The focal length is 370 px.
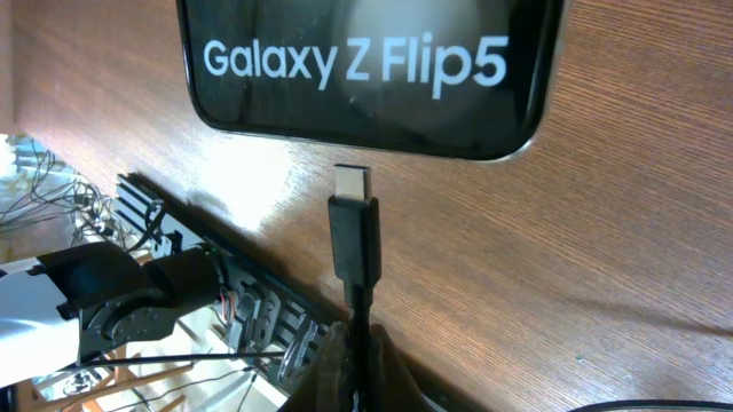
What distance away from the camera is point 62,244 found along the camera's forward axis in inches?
90.32

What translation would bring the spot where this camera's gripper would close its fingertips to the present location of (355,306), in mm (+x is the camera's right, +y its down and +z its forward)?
(-2, -11, -5)

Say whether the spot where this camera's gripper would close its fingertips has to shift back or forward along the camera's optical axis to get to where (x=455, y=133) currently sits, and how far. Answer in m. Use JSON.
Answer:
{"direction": "back", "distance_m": 0.036}

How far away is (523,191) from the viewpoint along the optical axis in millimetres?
258

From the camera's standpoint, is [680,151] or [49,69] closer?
[680,151]

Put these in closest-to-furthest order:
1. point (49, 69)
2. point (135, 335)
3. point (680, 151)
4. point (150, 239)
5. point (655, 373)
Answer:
1. point (680, 151)
2. point (655, 373)
3. point (135, 335)
4. point (150, 239)
5. point (49, 69)

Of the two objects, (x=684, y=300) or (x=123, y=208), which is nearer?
(x=684, y=300)

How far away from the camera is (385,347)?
77 mm

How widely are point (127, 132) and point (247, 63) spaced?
50.5 centimetres

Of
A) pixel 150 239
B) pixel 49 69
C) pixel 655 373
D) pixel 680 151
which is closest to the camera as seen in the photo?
pixel 680 151

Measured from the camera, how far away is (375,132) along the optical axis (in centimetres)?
6.5

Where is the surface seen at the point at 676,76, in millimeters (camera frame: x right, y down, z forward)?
(178, -73, 209)

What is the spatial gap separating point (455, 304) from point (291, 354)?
0.547 feet

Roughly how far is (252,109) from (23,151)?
2.655 m

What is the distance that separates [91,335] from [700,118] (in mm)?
431

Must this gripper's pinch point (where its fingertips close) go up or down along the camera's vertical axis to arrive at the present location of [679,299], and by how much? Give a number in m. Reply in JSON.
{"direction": "down", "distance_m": 0.023}

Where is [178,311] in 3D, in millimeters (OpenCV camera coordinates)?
(-171, 99, 341)

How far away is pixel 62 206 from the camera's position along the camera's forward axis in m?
2.220

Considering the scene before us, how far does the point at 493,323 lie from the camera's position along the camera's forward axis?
0.286 m

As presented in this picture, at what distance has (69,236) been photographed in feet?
7.545

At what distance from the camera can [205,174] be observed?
1.378 feet

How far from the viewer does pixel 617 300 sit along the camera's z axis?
241 mm

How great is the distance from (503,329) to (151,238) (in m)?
0.396

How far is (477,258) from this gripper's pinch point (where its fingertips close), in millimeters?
207

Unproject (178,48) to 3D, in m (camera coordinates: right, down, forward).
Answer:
(-0.205, -0.174, 0.408)

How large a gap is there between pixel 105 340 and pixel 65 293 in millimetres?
50

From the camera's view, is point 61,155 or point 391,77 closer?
point 391,77
